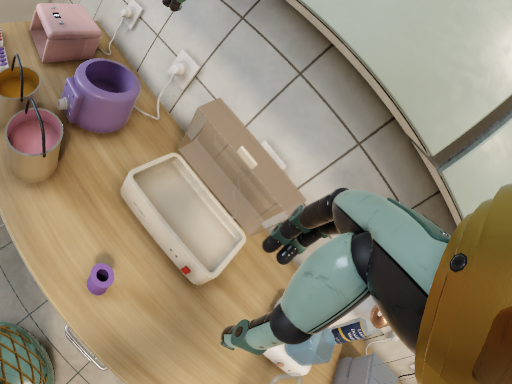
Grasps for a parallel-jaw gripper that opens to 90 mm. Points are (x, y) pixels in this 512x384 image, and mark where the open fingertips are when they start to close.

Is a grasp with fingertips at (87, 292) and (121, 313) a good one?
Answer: No

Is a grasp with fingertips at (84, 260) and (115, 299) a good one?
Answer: Yes

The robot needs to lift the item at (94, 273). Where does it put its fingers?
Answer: [[83, 269], [115, 291]]

